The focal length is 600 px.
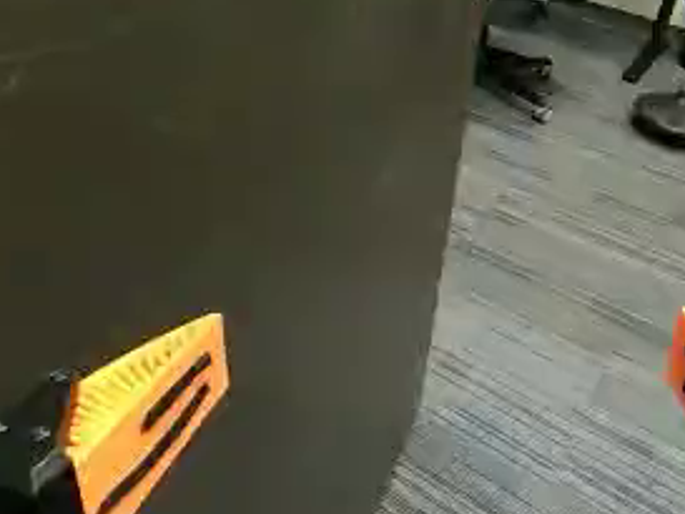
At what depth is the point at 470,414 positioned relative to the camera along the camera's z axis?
115.8 centimetres

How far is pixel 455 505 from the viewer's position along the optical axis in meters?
1.03

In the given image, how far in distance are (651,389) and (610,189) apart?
0.73 metres

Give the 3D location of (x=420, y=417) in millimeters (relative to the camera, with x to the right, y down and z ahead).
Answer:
(151, 299, 1153)

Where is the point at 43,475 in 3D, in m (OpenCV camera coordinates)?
(-0.056, 0.041, 0.128)

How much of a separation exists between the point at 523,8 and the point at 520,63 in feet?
1.48

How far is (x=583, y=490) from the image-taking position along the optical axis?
3.420 ft

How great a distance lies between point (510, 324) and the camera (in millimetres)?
1323

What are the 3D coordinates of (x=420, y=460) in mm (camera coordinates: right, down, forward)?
(143, 358, 1094)

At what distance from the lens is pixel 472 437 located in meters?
1.12

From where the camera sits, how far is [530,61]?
219.9cm

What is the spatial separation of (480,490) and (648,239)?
884 millimetres

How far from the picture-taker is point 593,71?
7.658ft

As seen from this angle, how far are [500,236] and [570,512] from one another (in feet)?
2.35

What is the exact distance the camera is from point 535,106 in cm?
199.9

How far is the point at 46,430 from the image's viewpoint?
0.14 meters

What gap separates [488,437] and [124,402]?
3.506 ft

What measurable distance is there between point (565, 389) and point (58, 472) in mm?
1202
